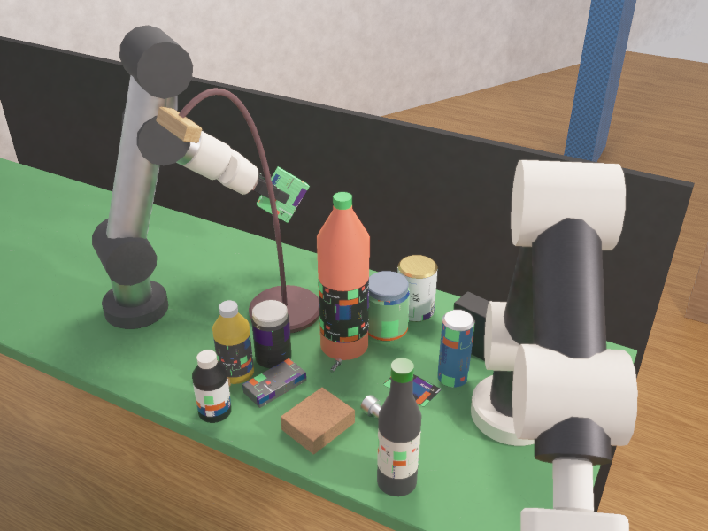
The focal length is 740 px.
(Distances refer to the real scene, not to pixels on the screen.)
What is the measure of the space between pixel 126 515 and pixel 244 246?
898mm

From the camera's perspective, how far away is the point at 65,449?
220.1 centimetres

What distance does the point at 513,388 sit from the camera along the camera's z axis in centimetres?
85.6

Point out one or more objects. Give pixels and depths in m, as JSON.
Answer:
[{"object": "bottle", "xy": [234, 342], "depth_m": 1.226}, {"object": "box", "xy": [274, 382], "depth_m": 1.249}, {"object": "jar", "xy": [271, 333], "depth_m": 1.255}]

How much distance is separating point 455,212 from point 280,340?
0.57m

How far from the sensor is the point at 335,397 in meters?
1.21

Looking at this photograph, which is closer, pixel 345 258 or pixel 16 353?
pixel 345 258

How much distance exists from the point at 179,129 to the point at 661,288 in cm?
100.9

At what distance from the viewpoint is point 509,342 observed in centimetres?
107.1

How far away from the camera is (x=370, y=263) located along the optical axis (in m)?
1.85

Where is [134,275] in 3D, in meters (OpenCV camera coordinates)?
(-0.399, 0.019, 1.344)

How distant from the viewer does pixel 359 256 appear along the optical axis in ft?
3.97

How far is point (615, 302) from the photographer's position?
1571mm

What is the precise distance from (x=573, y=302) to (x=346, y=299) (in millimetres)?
514

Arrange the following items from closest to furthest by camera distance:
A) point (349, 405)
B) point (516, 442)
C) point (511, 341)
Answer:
point (511, 341)
point (516, 442)
point (349, 405)

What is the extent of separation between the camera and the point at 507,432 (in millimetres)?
1146

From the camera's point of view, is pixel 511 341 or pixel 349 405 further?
pixel 349 405

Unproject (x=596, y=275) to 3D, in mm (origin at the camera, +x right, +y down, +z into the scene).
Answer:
(268, 11, 818)
